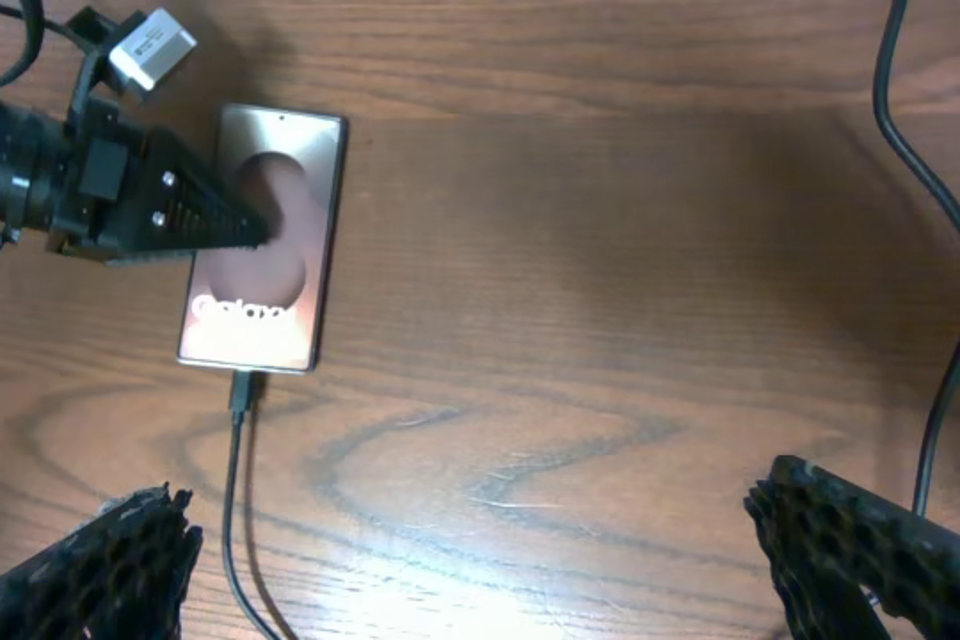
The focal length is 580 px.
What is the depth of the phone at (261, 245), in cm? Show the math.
Physical size: about 16.5 cm
Edge pixels: (245, 368), (280, 111)
Size in the image = sqrt((280 - 245)^2 + (368 - 111)^2) = 259 px
Distance = focal length * physical size / size in the image = 580 * 16.5 / 259 = 36.9 cm
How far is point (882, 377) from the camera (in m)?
0.290
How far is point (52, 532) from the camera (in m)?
0.348
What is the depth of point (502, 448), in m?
0.314
